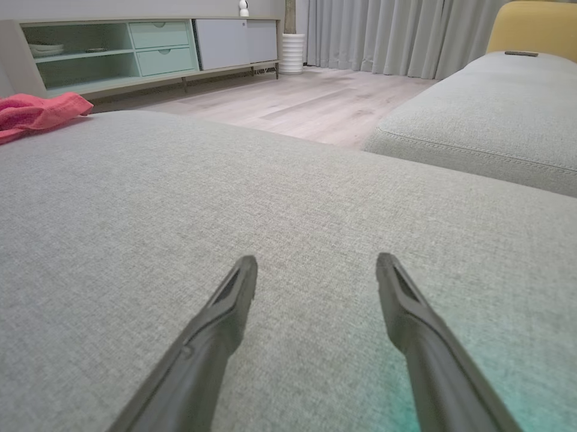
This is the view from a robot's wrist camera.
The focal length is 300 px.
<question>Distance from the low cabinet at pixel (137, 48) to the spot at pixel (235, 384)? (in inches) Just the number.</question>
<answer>91.5</answer>
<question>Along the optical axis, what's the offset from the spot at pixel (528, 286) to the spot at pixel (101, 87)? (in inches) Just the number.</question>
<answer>67.5</answer>
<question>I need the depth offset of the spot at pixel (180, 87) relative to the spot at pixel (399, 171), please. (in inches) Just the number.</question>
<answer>93.5</answer>
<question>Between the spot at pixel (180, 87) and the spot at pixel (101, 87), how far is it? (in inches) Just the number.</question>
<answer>34.2</answer>
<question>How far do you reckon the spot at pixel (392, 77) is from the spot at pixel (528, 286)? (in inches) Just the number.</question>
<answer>145.8</answer>
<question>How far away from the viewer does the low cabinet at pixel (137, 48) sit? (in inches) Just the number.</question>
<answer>76.3</answer>
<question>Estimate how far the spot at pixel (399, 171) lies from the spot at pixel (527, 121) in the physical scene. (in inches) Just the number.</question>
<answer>14.1</answer>
